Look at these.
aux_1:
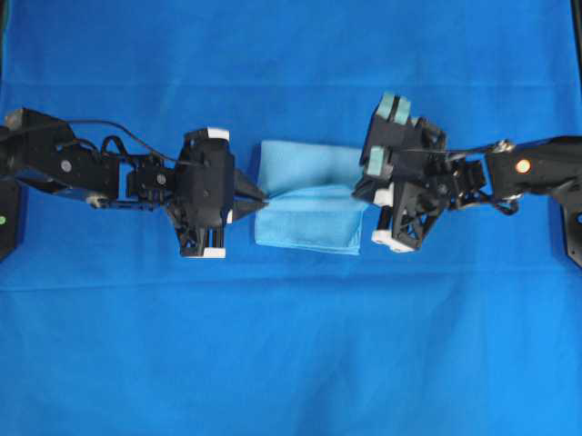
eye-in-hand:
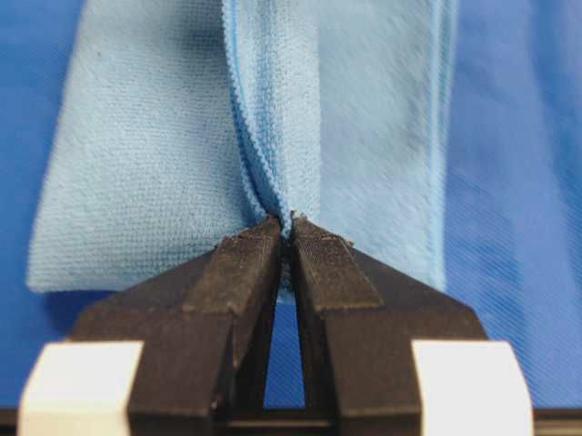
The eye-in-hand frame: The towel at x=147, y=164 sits 0.176 m from the camera.
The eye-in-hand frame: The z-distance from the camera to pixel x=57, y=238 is 0.170 m.
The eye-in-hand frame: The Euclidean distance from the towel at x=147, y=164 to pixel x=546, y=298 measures 0.131 m.
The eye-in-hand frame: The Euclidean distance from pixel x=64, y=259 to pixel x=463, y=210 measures 0.127 m.
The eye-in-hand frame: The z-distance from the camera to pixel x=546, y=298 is 0.181 m.
